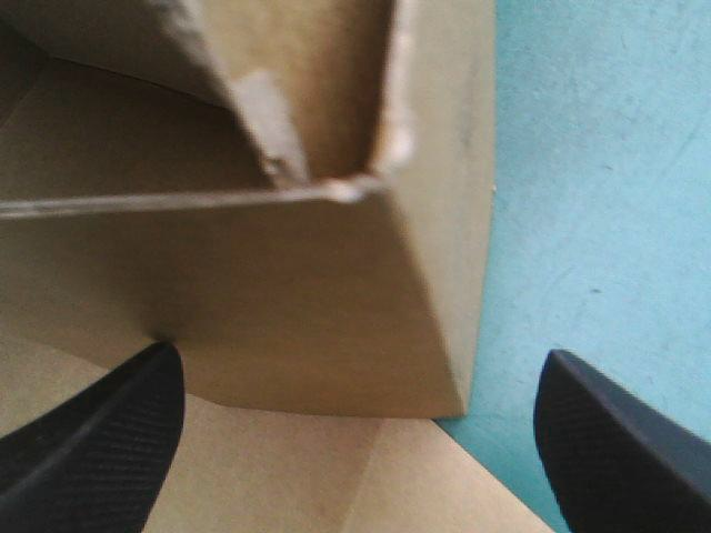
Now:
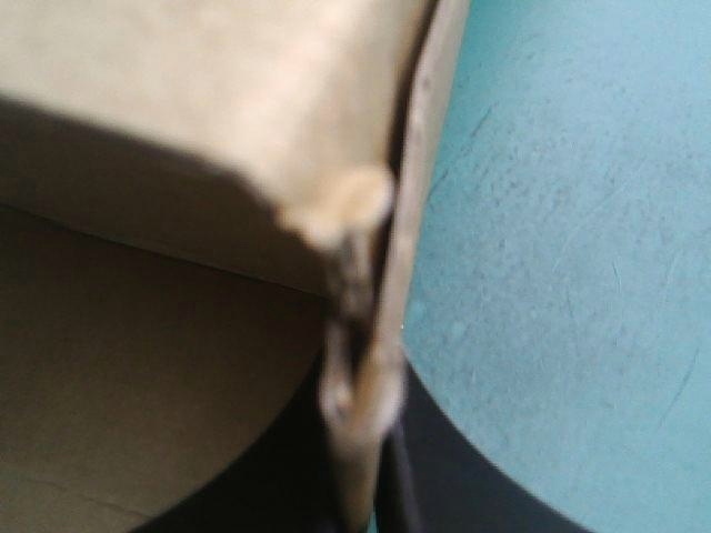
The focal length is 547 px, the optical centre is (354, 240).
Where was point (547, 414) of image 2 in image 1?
[545, 182]
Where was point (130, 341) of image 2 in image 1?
[156, 147]
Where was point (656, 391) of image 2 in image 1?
[658, 151]
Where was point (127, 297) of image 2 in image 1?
[148, 109]
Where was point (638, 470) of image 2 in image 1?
[633, 221]
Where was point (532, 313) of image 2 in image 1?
[536, 94]
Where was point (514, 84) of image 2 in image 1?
out of view
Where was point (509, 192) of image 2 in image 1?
out of view
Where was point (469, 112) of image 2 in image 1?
out of view
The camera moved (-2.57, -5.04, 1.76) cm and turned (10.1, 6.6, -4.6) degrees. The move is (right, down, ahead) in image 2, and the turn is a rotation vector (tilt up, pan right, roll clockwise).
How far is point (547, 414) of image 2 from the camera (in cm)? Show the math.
In image 1: (545, 182)
Lens distortion: small
Corrected for the turn = (545, 182) rotated by (-10.1, -6.6, 4.6) degrees = (477, 292)
Disparity in y = 292 − 414 = -122 px
Pixels from centre = 292 − 240 = 52 px
Depth = (focal length × move down − pixels from centre × move ahead) ÷ disparity = (547 × (-5.04) − 52 × 1.76) ÷ (-122) = (-2756.88 − 91.52) ÷ (-122) = -2848.4 ÷ (-122) = 23.3 cm
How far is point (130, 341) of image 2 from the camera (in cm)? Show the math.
In image 1: (156, 147)
Lens distortion: small
Corrected for the turn = (156, 147) rotated by (-10.1, -6.6, 4.6) degrees = (90, 224)
Disparity in y = 224 − 341 = -117 px
Pixels from centre = 224 − 240 = -16 px
Depth = (focal length × move down − pixels from centre × move ahead) ÷ disparity = (547 × (-5.04) − (-16) × 1.76) ÷ (-117) = (-2756.88 − (-28.16)) ÷ (-117) = -2728.72 ÷ (-117) = 23.3 cm
